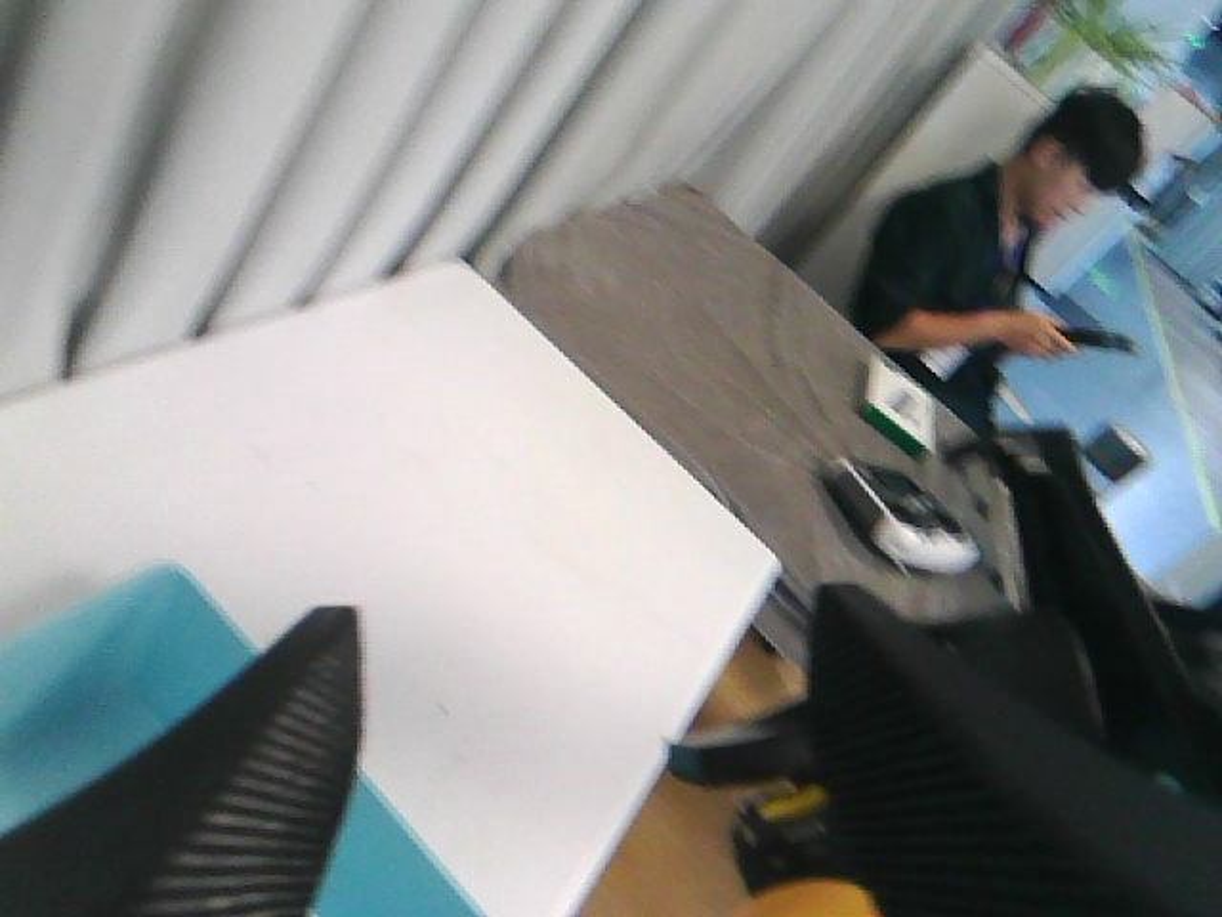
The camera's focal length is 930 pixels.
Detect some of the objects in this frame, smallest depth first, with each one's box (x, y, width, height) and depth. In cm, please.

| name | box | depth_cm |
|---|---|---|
| teal plastic bin | [0, 565, 479, 352] | 50.2 |
| white and black device | [825, 457, 155, 118] | 114.2 |
| gray tablecloth | [500, 187, 522, 434] | 130.8 |
| green and white box | [859, 355, 77, 102] | 148.7 |

